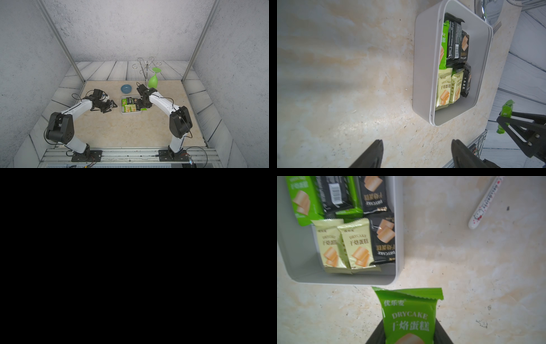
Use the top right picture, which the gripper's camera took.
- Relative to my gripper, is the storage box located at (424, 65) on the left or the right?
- For the storage box located at (424, 65), it's right.
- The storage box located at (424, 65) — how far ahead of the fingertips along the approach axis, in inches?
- Approximately 3.5 in.
